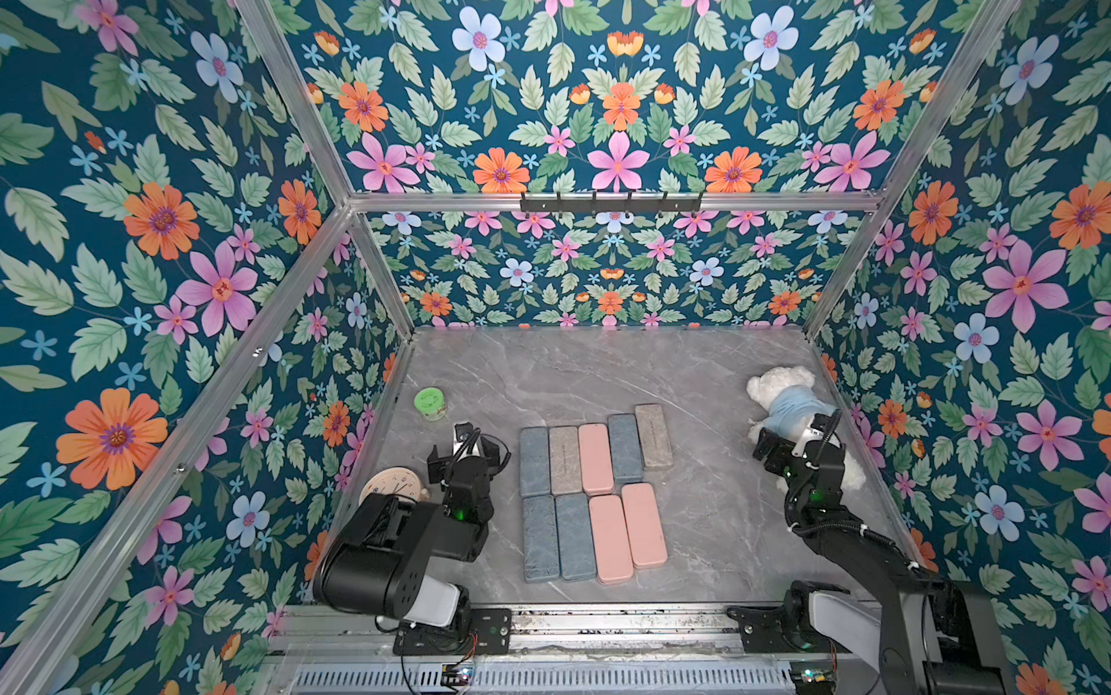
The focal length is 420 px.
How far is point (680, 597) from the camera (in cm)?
79.2
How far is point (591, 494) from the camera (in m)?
0.898
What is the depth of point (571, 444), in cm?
95.6
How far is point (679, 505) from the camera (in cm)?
90.3
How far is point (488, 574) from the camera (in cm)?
81.7
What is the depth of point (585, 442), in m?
0.961
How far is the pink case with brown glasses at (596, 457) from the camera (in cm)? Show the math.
Actual span ≈ 16.1 cm
Opposite edges: (592, 422), (599, 492)
Apparent span = √((599 - 592)² + (492 - 422)²) = 70 px
Distance from the camera = focal length × actual span / apparent span = 420 × 16.1 / 70 = 96.6 cm
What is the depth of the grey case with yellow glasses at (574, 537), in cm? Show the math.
Actual span ≈ 15.9 cm
Opposite edges: (571, 494), (578, 580)
Apparent span = √((578 - 571)² + (580 - 494)²) = 86 px
Distance from the camera = focal length × actual span / apparent span = 420 × 15.9 / 86 = 77.7 cm
